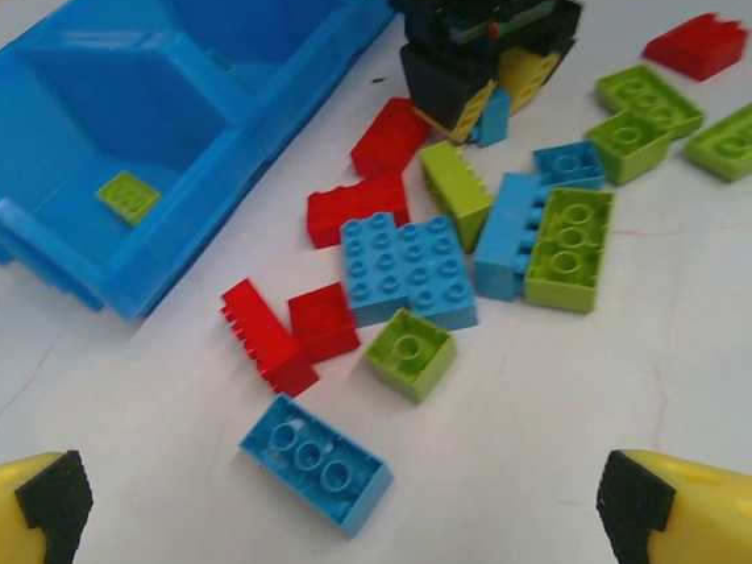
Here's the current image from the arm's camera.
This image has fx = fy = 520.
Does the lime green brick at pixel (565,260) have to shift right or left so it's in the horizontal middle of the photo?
left

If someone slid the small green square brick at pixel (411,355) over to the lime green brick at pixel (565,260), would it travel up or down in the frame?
up

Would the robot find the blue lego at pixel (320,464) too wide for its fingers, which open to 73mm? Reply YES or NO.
NO.

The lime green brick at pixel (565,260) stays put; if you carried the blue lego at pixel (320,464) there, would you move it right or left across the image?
right

